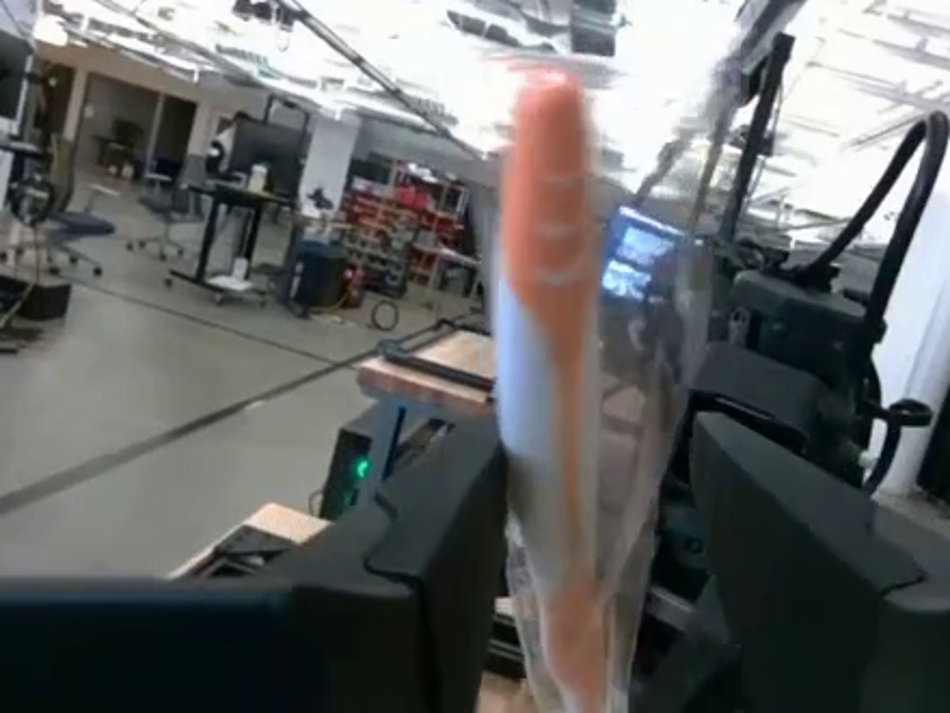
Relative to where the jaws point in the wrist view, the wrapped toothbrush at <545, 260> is 4 centimeters up.
